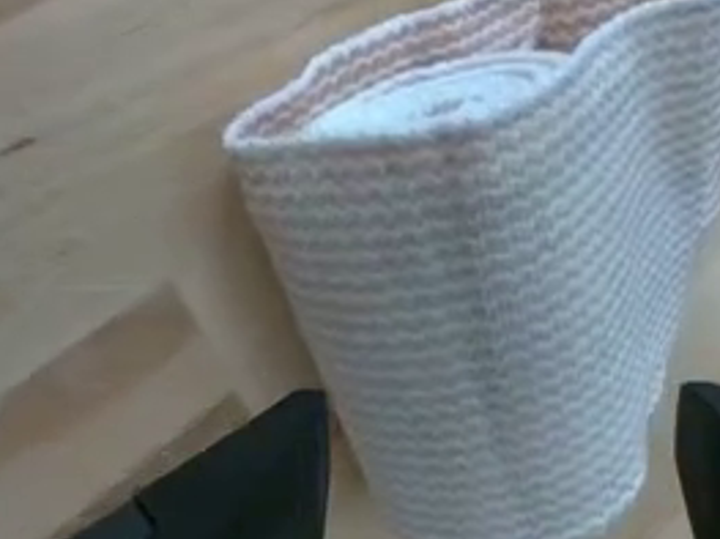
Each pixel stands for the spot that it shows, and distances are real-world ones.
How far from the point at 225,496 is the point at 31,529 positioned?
74 mm

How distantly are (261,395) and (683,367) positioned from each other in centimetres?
12.0

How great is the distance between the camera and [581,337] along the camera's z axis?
0.136 metres

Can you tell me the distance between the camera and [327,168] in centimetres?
12.6

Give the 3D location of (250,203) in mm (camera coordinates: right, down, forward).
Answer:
(-17, -10, 138)

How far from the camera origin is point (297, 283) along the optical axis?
139 mm

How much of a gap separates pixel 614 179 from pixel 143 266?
0.243 feet

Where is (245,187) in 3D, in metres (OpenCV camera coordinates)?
(-0.017, -0.013, 0.138)

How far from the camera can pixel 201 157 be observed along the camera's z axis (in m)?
0.140

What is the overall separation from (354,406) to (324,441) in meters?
0.048

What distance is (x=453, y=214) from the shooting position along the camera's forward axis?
0.123 metres

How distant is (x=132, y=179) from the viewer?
5.33 inches

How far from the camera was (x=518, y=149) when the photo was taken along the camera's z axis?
121mm

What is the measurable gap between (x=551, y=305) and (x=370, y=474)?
0.045 metres

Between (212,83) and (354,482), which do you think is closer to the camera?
(212,83)

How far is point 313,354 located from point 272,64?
48 millimetres

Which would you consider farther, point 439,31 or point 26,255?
point 439,31

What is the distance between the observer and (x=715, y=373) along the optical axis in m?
0.230

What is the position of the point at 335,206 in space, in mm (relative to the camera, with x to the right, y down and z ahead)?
(-3, -9, 128)

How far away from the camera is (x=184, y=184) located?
14.0 centimetres

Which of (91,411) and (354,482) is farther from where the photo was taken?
(354,482)
